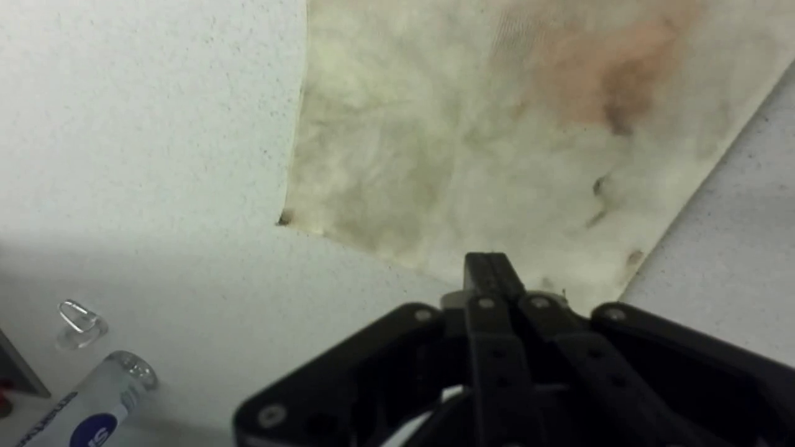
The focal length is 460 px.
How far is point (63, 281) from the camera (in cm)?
57.2
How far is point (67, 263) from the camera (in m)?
0.549
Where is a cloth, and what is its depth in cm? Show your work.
Position in the image: (446, 136)
Opposite edges: (293, 156), (721, 156)
Apparent span = 721 - 293 = 428 px
True span: about 30.4 cm
Distance = focal length * true span / apparent span = 460 * 30.4 / 428 = 32.7 cm
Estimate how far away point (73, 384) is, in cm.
72.2
